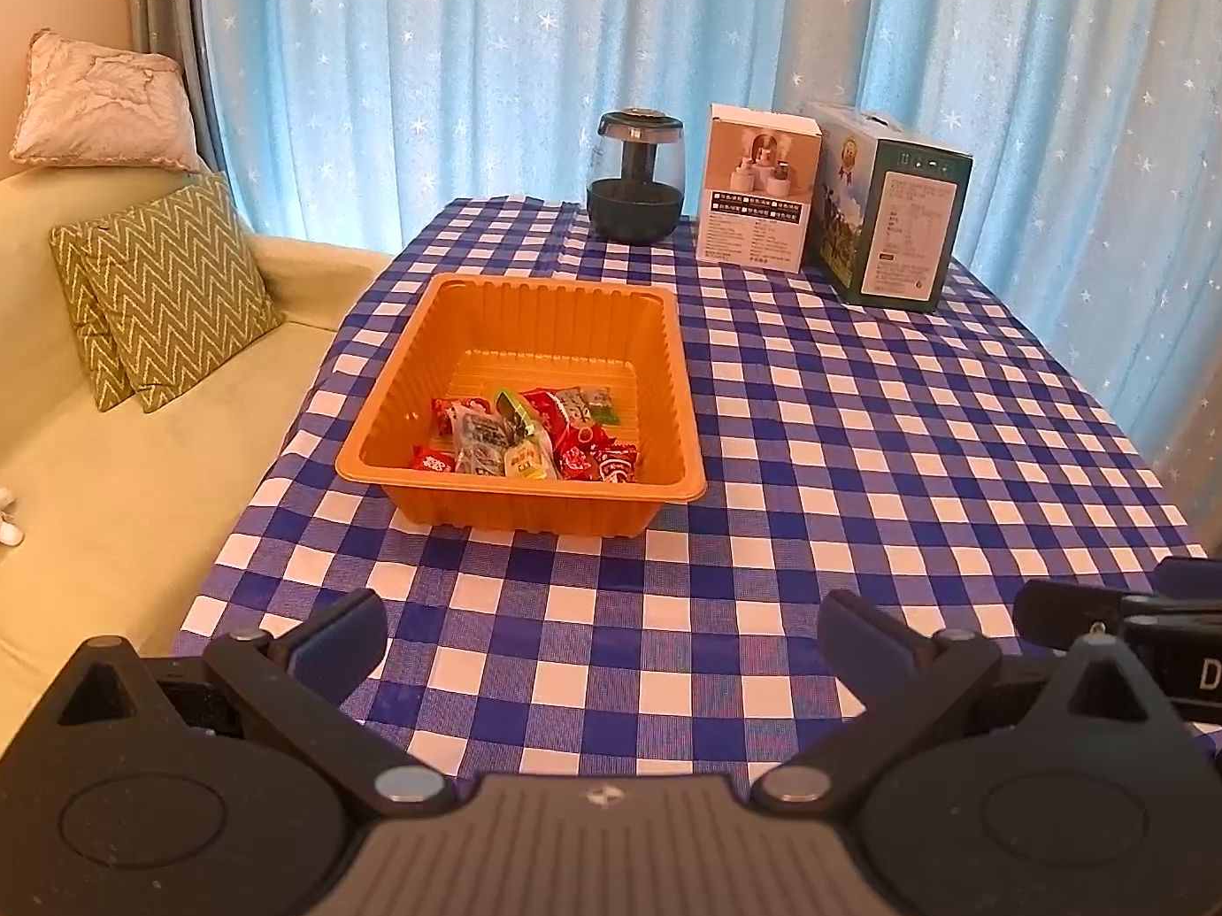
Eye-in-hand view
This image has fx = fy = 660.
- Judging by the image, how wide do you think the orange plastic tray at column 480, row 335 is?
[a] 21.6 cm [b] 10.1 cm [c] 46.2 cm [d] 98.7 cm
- a
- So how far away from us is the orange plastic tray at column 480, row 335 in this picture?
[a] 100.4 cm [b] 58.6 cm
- b
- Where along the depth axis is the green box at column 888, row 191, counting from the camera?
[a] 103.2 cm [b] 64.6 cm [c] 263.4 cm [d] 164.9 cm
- b
